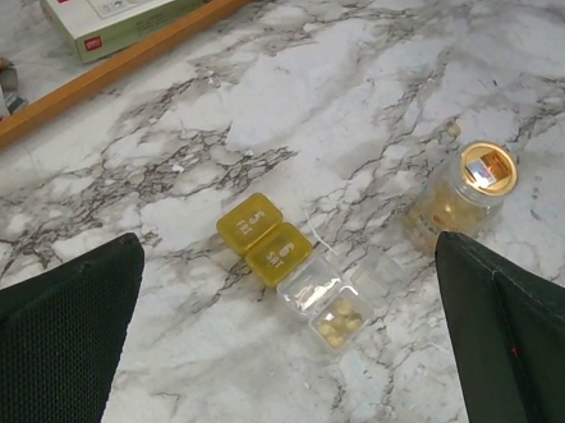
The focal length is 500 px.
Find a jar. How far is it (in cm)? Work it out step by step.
Position in the image: (464, 193)
Edges: (433, 174), (486, 222)
Size in pixels = √((486 - 433)² + (222 - 174)²) = 72 px
Actual size ≈ 4.5 cm
Distance = focal length · actual size / size in pixels = 500 · 4.5 / 72 = 31.2 cm
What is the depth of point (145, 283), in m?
0.330
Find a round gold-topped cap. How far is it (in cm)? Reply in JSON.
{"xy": [486, 165], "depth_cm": 30.2}
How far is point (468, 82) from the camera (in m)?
0.462
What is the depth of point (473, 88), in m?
0.460
